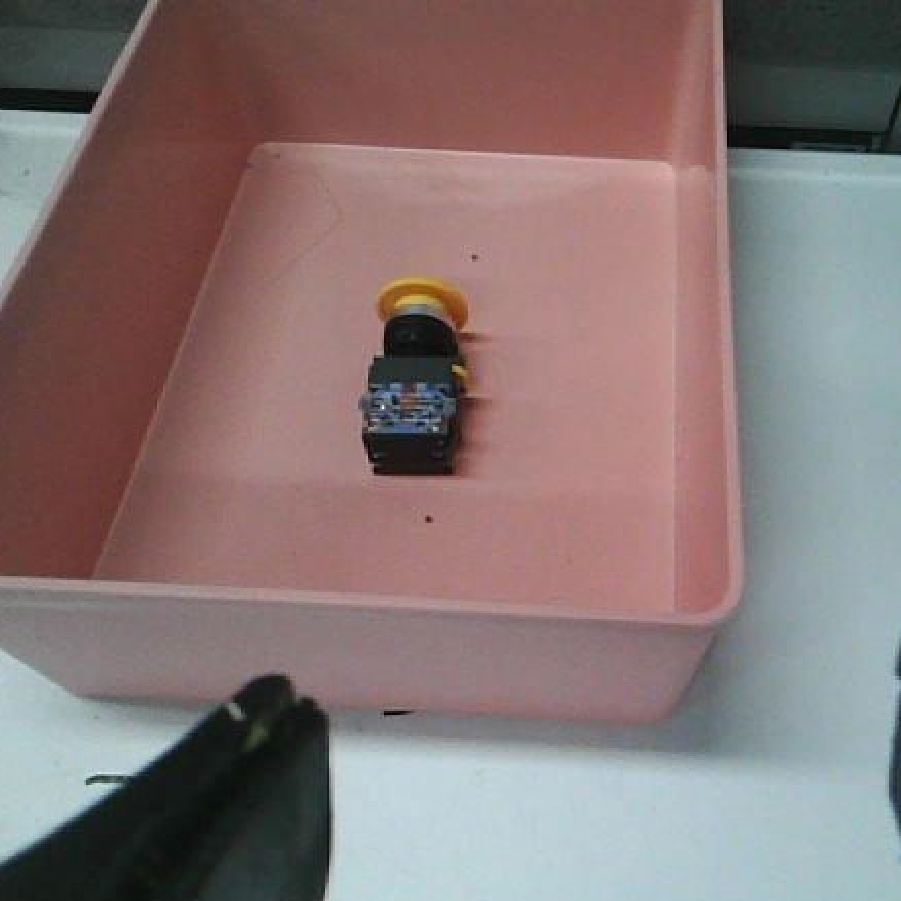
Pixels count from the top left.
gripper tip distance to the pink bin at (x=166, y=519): 32.3 cm
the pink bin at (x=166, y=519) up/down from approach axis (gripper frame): 8.7 cm down
